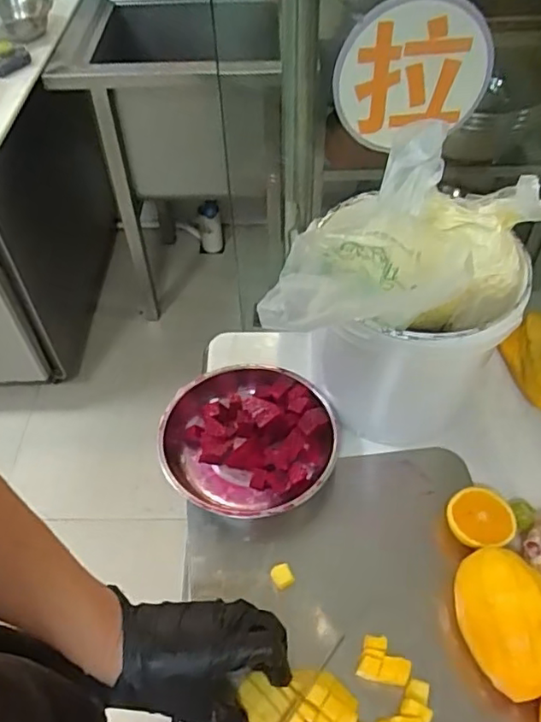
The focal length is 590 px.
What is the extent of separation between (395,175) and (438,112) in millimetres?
116

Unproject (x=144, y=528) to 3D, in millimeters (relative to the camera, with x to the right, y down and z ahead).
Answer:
(-321, 426, 1499)

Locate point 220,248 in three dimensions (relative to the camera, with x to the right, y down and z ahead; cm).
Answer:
(-19.0, -43.2, 228.7)

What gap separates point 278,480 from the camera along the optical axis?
604mm

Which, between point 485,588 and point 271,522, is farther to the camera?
point 271,522

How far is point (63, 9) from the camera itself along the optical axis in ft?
5.54

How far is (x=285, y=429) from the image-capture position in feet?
2.12

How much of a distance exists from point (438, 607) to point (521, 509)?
0.424 ft

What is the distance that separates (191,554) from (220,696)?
14.5cm

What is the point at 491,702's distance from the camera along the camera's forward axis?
1.614 feet

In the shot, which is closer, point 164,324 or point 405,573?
point 405,573

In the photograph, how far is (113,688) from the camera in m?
0.44

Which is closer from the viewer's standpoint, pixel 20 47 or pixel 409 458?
pixel 409 458

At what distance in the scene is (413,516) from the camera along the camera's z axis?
23.54 inches

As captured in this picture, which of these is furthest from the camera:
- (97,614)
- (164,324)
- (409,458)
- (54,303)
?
(164,324)

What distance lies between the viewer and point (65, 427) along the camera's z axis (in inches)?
70.38

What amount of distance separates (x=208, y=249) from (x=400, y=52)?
1818mm

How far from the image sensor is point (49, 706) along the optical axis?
51.8 cm

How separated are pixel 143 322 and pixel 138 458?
52.3cm

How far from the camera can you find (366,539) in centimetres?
59.0

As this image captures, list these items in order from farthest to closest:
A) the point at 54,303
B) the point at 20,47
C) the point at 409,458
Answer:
the point at 54,303 > the point at 20,47 > the point at 409,458

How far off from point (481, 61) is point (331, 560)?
1.587ft

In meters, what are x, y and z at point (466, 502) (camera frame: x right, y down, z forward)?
(0.190, 0.138, 0.575)
